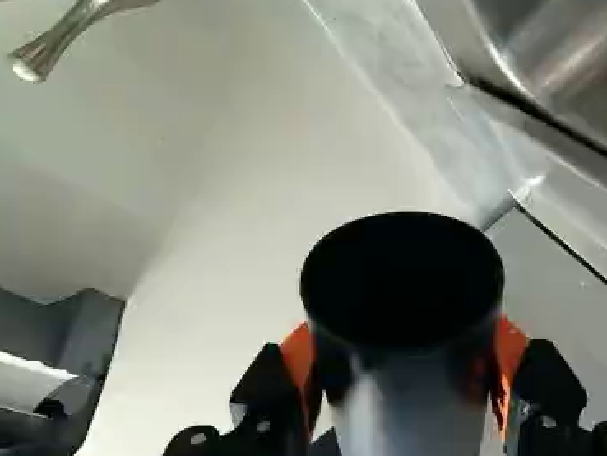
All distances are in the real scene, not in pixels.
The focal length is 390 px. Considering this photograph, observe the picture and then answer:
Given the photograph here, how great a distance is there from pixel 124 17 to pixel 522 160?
45.8 cm

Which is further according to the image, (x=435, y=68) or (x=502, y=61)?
(x=435, y=68)

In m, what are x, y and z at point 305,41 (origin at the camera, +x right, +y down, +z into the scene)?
(0.005, -0.202, 0.458)

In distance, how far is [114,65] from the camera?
0.451 metres

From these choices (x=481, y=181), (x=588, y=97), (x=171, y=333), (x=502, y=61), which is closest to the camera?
(x=588, y=97)

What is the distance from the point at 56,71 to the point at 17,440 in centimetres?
34.3

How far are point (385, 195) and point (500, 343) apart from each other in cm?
44.7

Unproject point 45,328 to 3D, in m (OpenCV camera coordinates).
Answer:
(-0.291, 0.119, 0.532)

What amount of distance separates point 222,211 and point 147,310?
189 millimetres

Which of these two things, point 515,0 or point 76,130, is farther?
point 76,130

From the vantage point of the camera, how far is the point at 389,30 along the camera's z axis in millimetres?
432

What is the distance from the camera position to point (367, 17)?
42.5 centimetres

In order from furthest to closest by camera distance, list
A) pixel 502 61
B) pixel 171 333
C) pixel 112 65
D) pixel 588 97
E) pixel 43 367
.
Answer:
pixel 171 333
pixel 112 65
pixel 43 367
pixel 502 61
pixel 588 97

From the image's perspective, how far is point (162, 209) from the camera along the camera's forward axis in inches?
21.16

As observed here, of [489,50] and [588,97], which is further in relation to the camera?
[489,50]

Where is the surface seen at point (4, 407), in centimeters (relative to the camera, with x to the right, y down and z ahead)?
(-26.2, 16.3, 41.1)

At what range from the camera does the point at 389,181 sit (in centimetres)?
56.4

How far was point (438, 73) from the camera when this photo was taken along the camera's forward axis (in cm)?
45.7

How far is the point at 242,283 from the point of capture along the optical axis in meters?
0.617

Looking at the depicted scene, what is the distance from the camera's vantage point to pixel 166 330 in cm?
63.9

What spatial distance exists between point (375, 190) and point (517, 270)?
229mm

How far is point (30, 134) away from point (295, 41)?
281mm

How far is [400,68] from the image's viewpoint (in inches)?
17.91
